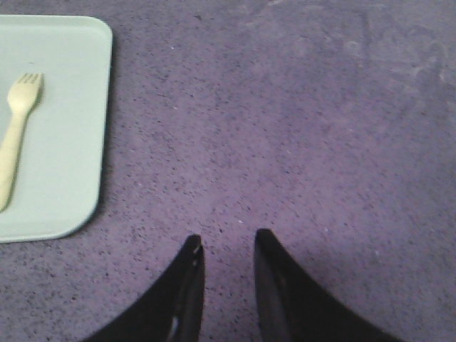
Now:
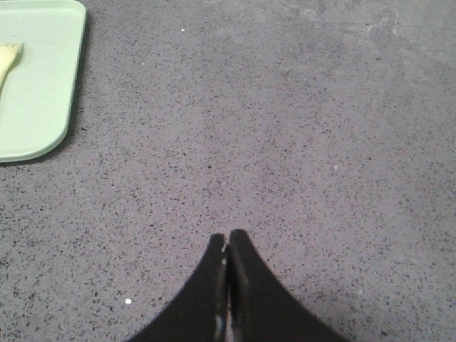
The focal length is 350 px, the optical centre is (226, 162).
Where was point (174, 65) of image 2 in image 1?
[208, 112]
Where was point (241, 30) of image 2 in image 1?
[279, 67]
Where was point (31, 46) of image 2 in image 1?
[53, 79]
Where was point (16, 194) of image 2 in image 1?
[46, 277]
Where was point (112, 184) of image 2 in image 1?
[147, 268]
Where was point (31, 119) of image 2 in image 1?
[58, 179]
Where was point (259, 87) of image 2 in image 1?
[299, 146]
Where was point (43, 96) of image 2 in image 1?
[69, 148]
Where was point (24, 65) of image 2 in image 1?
[46, 106]
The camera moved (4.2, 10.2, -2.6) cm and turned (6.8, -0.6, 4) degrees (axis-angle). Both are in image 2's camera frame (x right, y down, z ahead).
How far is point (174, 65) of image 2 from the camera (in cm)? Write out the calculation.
Match in image 1: (208, 112)
Lens distortion: small
Corrected for the turn = (208, 112) rotated by (-6.8, 0.6, -4) degrees = (210, 155)
Shift in y = 155 - 65 = 90 px
Pixels from centre = 155 - 162 = -7 px
Depth = (focal length · move down - pixels from centre · move ahead) / shift = (350 · 10.2 - (-7) · (-2.6)) / 90 = (3570 - 18.2) / 90 = 3551.8 / 90 = 39.5 cm
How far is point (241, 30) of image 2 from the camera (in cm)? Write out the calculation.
Match in image 1: (279, 67)
Lens distortion: small
Corrected for the turn = (279, 67) rotated by (-6.8, 0.6, -4) degrees = (276, 107)
Shift in y = 107 - 30 = 77 px
Pixels from centre = 107 - 162 = -55 px
Depth = (focal length · move down - pixels from centre · move ahead) / shift = (350 · 10.2 - (-55) · (-2.6)) / 77 = (3570 - 143) / 77 = 3427 / 77 = 44.5 cm
